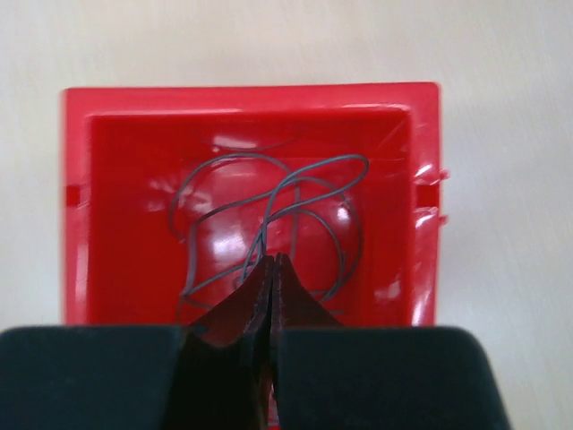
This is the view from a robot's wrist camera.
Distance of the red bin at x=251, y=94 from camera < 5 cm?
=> nope
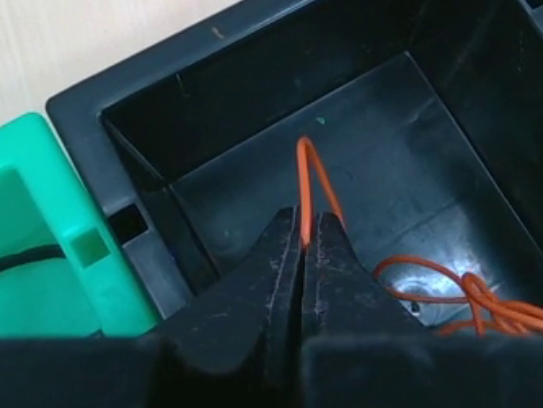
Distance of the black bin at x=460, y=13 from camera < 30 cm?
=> yep
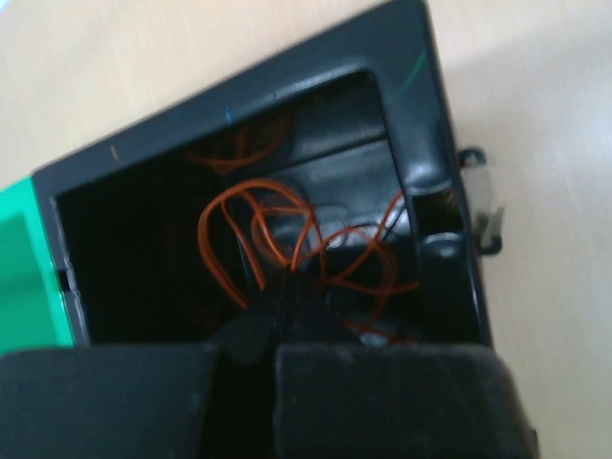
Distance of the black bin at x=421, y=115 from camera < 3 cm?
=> nope
